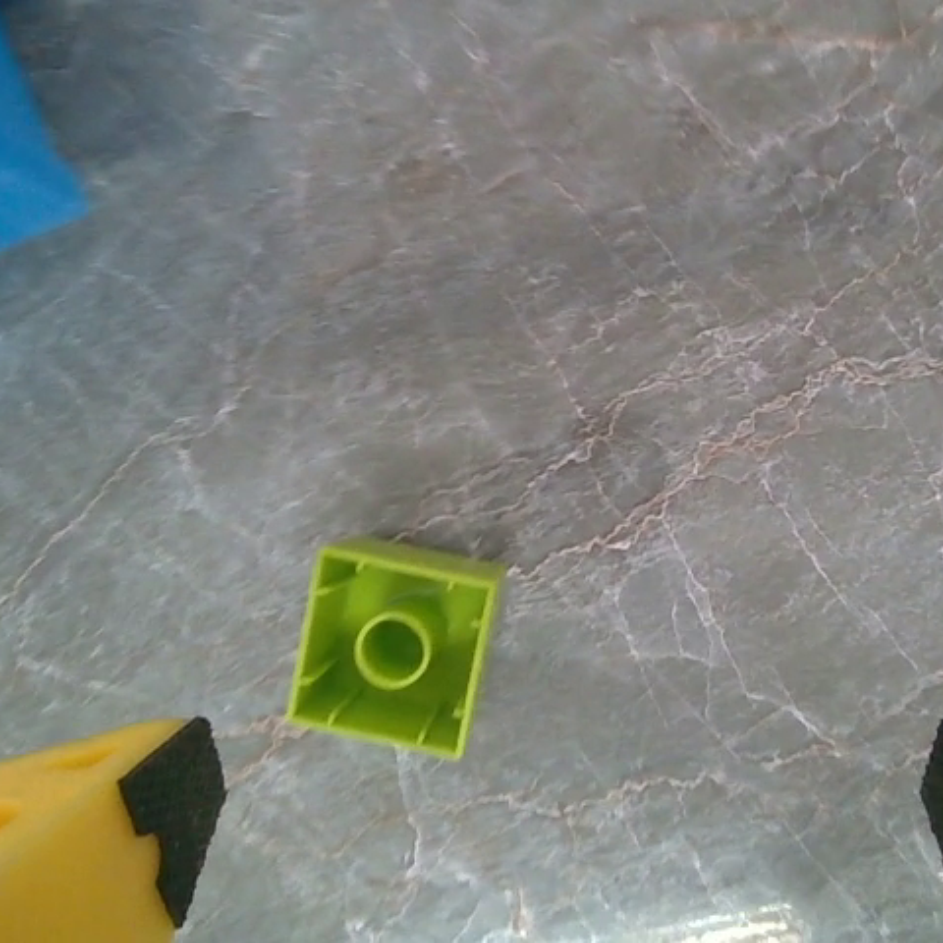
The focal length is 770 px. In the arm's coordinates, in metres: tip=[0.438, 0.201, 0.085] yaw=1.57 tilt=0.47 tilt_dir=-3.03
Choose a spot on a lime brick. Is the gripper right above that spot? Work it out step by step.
Lime brick: at (397, 647)
Where the gripper would land: (588, 644)
Error right in the image: about -0.035 m
Error up in the image: about 0.002 m
Image right, in the arm's axes = (cos(yaw), sin(yaw)) = (cos(1.57), sin(1.57)) = (0.001, 1.000)
Image up, in the arm's axes = (-sin(yaw), cos(yaw)) = (-1.000, 0.001)
Move = error right * image right + error up * image up = -0.035 * (0.001, 1.000) + 0.002 * (-1.000, 0.001) = (-0.002, -0.035) m
Target = tip + move = (0.438, 0.201) + (-0.002, -0.035) = (0.436, 0.166) m
Length of the move = sqrt((-0.002)^2 + (-0.035)^2) = 0.035 m
Lined up (within 0.02 m)? 0.035 >= 0.02, so no
